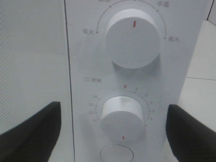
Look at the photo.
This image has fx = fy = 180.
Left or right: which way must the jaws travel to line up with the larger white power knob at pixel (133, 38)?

Right!

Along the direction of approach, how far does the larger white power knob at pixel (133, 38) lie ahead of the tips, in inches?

Close to 0.4 in.

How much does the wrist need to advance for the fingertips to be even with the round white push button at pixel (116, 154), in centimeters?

I'd say 4.7 cm.

